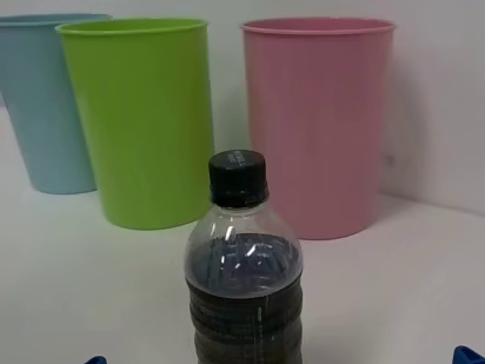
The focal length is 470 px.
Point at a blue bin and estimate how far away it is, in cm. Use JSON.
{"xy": [45, 103], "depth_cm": 58.5}
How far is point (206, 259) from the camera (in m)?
0.248
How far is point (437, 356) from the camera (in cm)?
37.1
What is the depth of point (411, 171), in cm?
60.8
